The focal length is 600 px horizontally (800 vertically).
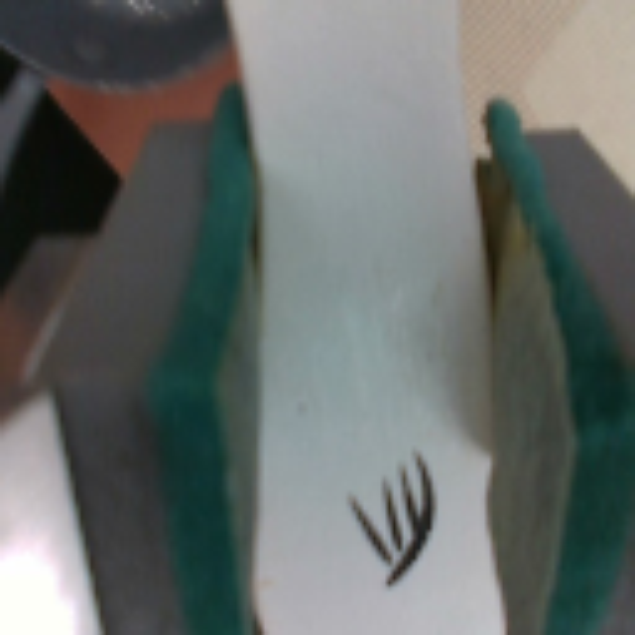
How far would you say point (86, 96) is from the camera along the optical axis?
229 millimetres

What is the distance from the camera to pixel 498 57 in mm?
237

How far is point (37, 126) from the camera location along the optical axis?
0.800 feet

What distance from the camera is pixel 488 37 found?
0.234 metres

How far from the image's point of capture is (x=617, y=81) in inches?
9.72

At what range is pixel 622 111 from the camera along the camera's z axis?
0.823 feet

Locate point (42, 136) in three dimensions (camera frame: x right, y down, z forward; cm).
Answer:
(-11.0, -5.6, 24.5)

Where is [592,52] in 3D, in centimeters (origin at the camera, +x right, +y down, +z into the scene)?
(11.0, -8.1, 24.3)

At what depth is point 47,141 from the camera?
246 mm

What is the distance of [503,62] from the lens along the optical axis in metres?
0.237

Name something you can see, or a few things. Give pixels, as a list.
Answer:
- fish (359, 324)
